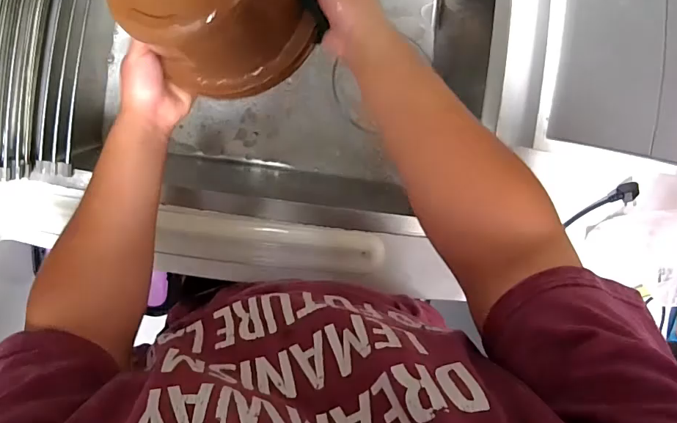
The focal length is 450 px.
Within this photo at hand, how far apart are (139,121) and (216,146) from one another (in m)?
0.342

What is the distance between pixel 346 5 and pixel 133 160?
22.6 centimetres

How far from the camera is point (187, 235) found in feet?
1.725

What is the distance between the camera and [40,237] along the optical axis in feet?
1.514

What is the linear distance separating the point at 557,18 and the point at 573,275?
0.373m

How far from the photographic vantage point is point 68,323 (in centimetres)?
29.3

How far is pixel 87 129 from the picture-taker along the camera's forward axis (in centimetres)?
58.8

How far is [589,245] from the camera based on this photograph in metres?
0.614

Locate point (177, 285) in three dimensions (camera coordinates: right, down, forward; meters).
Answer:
(-0.248, 0.120, 0.669)

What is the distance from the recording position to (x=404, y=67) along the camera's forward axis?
1.120ft

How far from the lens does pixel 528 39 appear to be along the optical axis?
1.705ft

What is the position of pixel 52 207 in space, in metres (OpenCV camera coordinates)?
(-0.340, 0.005, 0.464)

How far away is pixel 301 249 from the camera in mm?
553

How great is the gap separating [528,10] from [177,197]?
1.810 ft

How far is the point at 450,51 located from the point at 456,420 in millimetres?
606

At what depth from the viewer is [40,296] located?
29.6 cm

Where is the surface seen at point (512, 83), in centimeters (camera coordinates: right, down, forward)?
(22.6, -15.8, 53.3)
